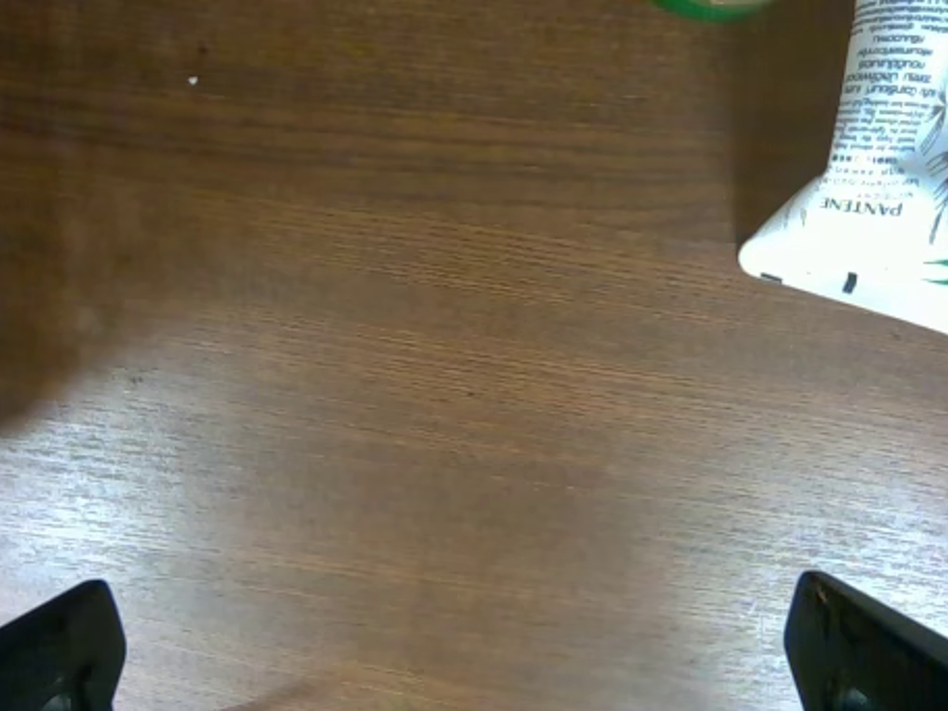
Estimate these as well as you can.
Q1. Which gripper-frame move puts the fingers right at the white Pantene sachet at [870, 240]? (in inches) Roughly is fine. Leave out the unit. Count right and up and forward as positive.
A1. [5, 1, 5]

